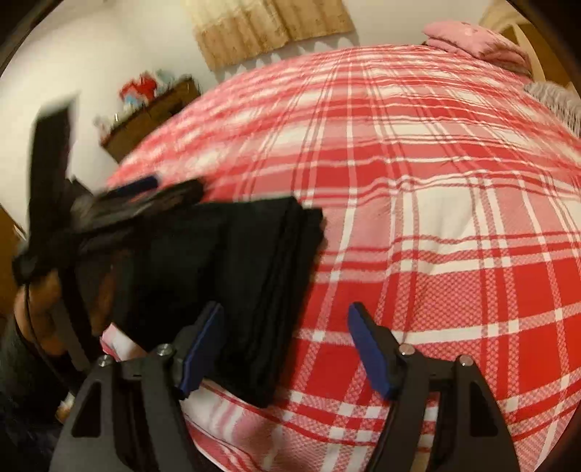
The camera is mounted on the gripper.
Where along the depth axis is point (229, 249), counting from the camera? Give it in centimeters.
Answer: 16.1
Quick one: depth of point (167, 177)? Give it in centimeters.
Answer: 38.6
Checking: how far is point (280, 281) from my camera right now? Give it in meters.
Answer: 0.142
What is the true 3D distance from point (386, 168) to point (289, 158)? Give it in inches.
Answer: 4.7
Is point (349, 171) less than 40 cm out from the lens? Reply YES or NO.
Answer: YES
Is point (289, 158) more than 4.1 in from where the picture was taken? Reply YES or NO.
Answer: YES
